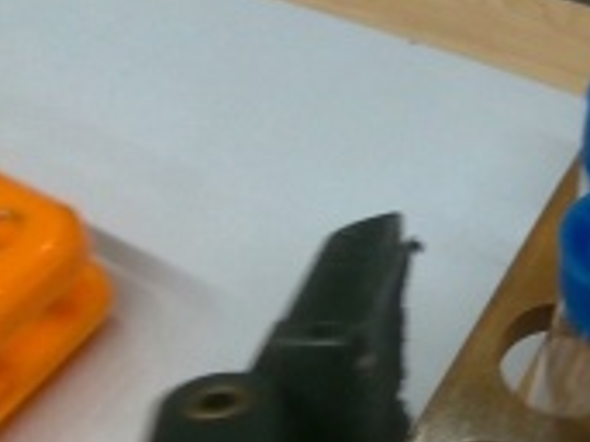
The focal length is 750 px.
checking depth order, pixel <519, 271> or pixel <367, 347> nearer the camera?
pixel <367, 347>
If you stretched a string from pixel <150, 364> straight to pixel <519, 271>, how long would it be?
roughly 0.139 m
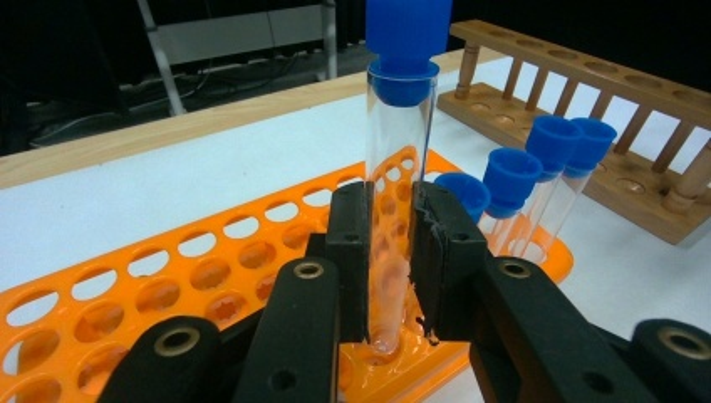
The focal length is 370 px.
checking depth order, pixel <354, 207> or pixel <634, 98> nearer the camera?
pixel <354, 207>
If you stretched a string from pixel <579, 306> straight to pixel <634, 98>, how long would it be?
roughly 0.142 m
